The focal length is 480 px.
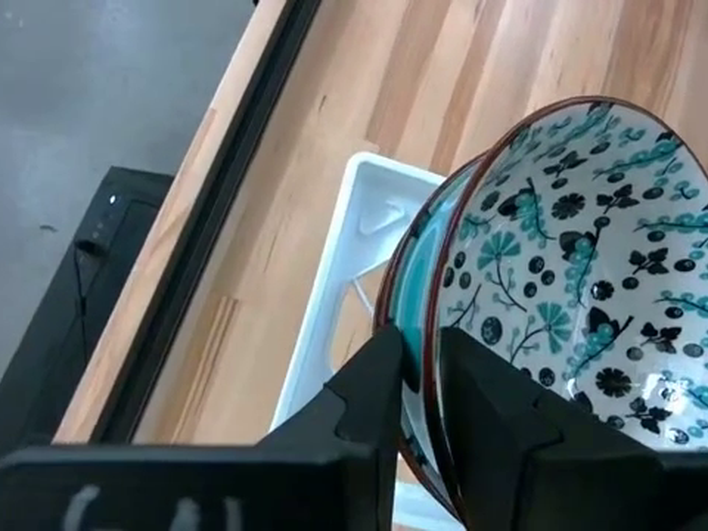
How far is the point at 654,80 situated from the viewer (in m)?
0.402

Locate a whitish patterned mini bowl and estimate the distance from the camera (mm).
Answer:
(601, 250), 153 mm

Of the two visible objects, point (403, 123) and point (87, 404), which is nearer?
point (87, 404)

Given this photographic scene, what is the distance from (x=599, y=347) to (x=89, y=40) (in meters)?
1.436

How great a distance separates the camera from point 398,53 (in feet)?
1.257

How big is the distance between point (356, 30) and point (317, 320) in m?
0.287

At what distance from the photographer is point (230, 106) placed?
34.9cm

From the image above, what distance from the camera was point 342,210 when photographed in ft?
0.639

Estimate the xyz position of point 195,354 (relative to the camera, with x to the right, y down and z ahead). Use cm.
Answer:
(-10.6, 6.0, 32.8)

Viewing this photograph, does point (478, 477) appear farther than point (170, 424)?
No

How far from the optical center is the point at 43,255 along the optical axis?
1.122 m

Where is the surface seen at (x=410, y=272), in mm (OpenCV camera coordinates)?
(13, 1, 106)

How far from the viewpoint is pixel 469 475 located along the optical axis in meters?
0.080

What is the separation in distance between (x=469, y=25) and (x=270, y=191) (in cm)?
21.9

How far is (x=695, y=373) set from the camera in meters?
0.139

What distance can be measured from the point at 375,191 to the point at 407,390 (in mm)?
117

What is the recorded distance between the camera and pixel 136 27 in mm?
1250
